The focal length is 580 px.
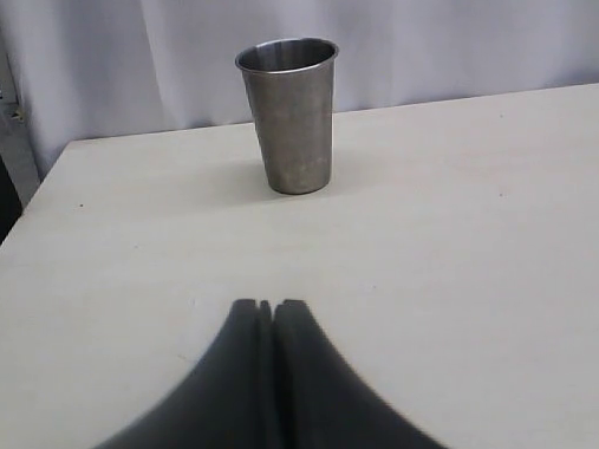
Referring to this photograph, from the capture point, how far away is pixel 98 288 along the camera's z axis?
17.61 inches

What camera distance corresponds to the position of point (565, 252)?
43.1 cm

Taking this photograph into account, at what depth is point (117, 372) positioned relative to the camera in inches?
14.69

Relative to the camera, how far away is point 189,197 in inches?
21.67

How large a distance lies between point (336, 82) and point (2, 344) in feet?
1.455

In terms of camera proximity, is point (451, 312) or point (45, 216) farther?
point (45, 216)

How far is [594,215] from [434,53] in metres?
0.283

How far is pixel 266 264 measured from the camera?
17.86 inches

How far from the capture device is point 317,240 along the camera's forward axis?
47.3 cm

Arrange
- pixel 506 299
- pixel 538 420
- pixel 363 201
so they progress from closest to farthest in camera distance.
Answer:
pixel 538 420 → pixel 506 299 → pixel 363 201

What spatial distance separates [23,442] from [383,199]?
0.330 meters

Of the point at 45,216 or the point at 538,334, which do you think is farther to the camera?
the point at 45,216

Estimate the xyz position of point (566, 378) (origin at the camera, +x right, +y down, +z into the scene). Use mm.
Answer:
(150, 87, 338)

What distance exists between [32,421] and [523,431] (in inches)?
10.99

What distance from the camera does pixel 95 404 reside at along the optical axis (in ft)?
1.161

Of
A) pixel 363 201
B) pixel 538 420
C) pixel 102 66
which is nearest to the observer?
pixel 538 420

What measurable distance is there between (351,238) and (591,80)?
0.411m

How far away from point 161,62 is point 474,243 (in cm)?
40.0

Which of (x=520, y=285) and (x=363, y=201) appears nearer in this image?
(x=520, y=285)

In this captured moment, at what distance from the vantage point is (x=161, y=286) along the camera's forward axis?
17.42 inches

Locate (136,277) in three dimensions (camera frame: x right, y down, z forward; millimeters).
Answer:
(-129, 41, 455)

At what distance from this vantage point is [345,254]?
454 mm

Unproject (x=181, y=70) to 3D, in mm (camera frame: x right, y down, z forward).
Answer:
(-134, -174, 651)
